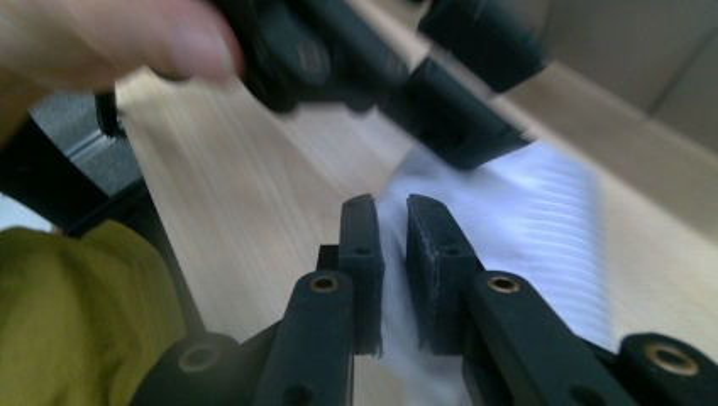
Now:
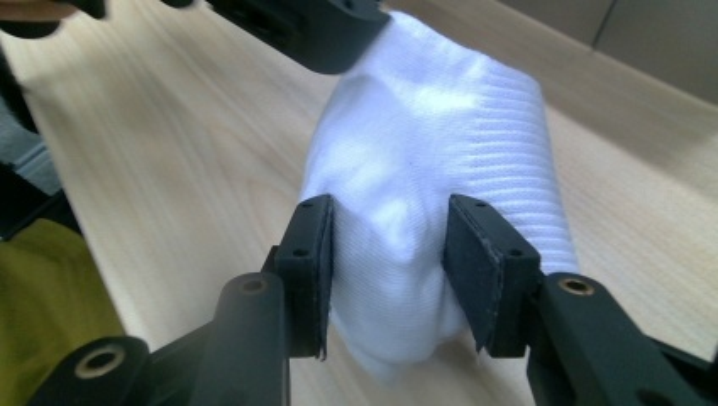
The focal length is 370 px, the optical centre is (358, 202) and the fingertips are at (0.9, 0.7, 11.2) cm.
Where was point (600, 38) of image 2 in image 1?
[660, 106]
